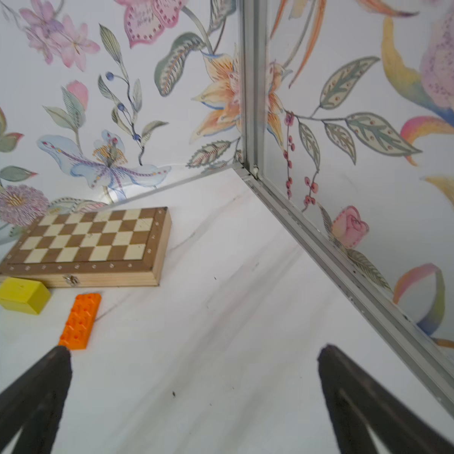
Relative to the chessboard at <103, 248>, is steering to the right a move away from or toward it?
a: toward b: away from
b
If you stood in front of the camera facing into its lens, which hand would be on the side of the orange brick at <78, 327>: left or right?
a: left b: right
b
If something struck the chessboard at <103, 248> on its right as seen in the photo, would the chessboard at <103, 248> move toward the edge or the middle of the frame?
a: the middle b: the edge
b
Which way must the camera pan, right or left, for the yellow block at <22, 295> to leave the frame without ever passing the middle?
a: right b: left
a
